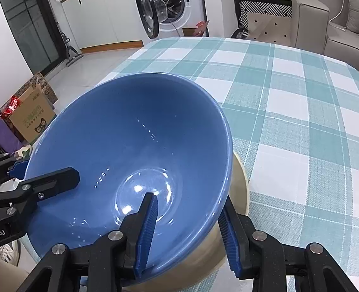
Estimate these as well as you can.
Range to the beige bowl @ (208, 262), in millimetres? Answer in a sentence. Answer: I'd estimate 145 mm.
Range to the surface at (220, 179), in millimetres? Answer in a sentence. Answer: I'd estimate 98 mm.
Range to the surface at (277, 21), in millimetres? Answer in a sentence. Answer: I'd estimate 1355 mm.
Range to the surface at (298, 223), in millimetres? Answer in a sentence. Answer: I'd estimate 175 mm.
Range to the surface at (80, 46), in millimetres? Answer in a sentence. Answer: I'd estimate 2118 mm.
